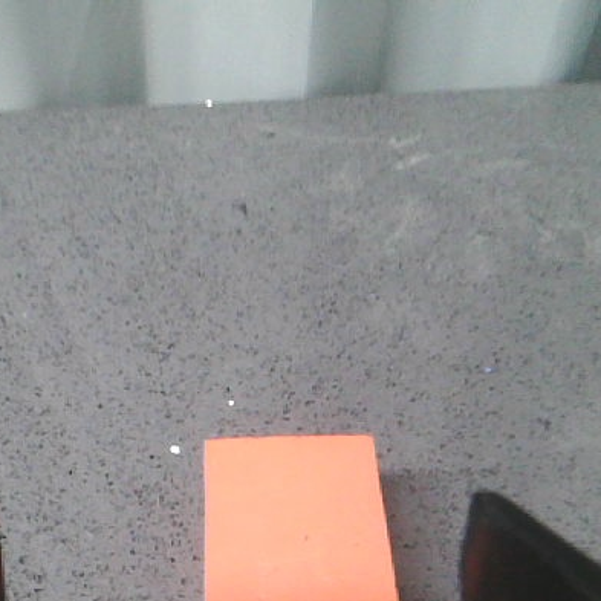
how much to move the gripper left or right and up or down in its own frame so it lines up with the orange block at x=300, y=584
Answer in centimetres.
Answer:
Right 2.0 centimeters, down 8.1 centimeters.
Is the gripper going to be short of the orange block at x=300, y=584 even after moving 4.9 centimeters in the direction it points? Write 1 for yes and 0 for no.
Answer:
1
